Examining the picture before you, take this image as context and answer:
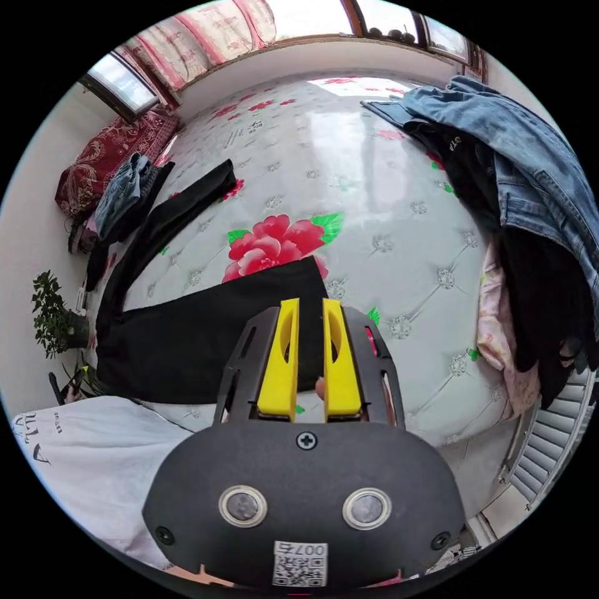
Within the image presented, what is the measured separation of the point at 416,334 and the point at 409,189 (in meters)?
0.28

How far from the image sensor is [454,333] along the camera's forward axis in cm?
20.4

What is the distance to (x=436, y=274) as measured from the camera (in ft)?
0.75

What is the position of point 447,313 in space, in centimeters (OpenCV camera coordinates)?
(22.5, 1.1, 21.3)

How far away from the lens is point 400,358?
21.9 centimetres

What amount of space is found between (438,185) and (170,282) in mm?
663

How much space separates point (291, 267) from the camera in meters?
0.29

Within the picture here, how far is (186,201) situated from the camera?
391mm

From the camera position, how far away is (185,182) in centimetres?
46.9

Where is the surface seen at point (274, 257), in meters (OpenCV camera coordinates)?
(-0.045, -0.086, 0.299)

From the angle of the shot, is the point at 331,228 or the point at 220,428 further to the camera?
the point at 331,228

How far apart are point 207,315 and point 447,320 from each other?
418mm

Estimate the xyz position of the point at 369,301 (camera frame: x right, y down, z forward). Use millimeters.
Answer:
(101, -8, 246)

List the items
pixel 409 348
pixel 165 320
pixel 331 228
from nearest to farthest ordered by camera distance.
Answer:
pixel 409 348, pixel 331 228, pixel 165 320

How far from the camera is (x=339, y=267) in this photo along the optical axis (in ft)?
0.87

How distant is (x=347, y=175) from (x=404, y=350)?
0.35 m

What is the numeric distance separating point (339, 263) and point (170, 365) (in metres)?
0.40

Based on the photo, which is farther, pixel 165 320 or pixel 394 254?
pixel 165 320

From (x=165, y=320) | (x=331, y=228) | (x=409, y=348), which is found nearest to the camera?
(x=409, y=348)

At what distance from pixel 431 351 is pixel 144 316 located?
0.63 meters

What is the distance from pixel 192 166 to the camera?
49.1 centimetres

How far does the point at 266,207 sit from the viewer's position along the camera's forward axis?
0.33m

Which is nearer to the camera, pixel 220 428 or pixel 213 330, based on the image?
pixel 220 428
